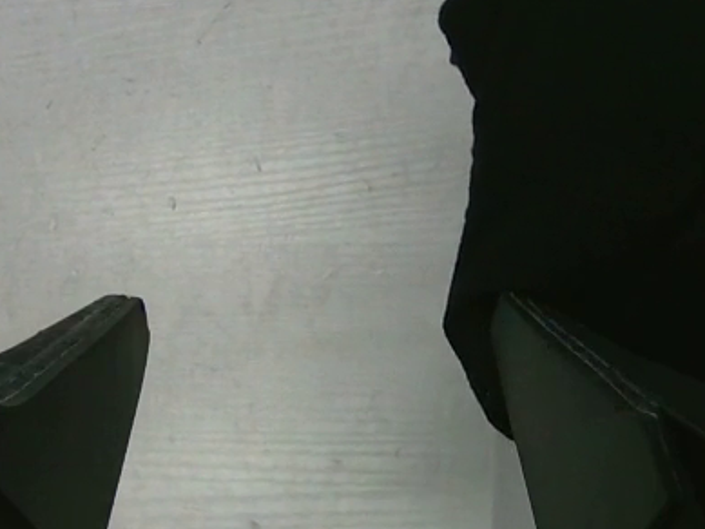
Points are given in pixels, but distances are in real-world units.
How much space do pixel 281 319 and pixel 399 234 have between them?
5.7 centimetres

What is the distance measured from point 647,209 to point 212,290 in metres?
0.193

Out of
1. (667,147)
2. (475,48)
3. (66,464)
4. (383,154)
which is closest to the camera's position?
(66,464)

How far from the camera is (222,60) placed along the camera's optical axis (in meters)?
0.286

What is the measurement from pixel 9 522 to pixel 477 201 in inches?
3.87

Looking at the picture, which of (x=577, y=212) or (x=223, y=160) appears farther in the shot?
(x=223, y=160)

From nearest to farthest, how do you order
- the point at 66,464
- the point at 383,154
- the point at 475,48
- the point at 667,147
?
the point at 66,464 < the point at 667,147 < the point at 475,48 < the point at 383,154

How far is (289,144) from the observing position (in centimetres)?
28.2

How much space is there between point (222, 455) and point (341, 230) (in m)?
0.101

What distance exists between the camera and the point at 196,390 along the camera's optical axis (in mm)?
287

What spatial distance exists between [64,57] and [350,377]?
0.594 feet

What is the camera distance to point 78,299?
0.293 m

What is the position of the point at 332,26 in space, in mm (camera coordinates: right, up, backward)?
(-8, 96, -281)

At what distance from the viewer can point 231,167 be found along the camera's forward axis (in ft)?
0.936

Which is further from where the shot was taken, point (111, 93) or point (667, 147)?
point (111, 93)

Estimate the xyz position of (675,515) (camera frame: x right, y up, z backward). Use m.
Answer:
(0.034, -0.027, -0.079)

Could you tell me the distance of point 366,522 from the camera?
278mm

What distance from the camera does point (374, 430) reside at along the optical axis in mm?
278

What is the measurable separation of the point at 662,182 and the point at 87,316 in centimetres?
10.4

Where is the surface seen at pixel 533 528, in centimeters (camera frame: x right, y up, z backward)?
(6.6, -9.6, -27.1)

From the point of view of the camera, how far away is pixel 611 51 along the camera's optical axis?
0.130m

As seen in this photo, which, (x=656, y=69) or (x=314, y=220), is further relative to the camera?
(x=314, y=220)

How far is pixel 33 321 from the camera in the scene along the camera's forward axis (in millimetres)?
296
